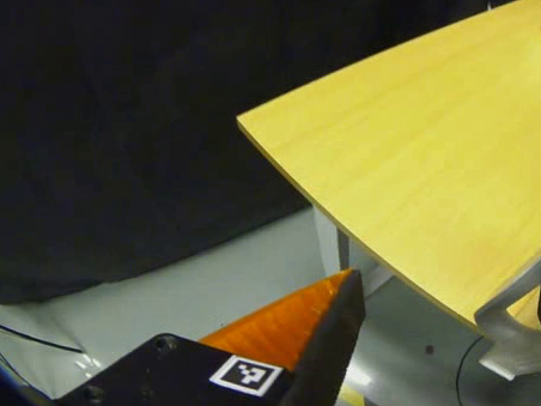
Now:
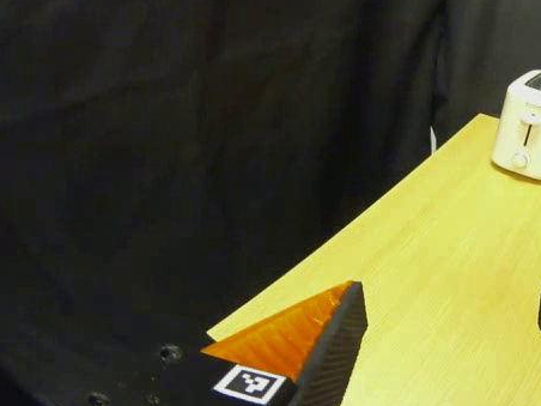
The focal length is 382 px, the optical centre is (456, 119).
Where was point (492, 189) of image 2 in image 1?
[538, 48]
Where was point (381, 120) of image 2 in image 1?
out of view
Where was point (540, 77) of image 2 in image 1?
out of view
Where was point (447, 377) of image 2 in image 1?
[460, 183]
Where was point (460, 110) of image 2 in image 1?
out of view
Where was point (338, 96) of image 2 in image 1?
out of view
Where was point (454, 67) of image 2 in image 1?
out of view
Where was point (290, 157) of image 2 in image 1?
out of view
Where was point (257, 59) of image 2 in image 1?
out of view
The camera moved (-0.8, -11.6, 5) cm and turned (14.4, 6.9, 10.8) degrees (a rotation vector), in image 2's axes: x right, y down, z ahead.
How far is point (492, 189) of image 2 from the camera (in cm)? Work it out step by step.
Same point in image 1: (538, 48)
Lens distortion: too large to triangulate
Depth ~ 60.6 cm
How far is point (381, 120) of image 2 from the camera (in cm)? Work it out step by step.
Same point in image 1: out of view, so can't triangulate
Depth ~ 85.4 cm
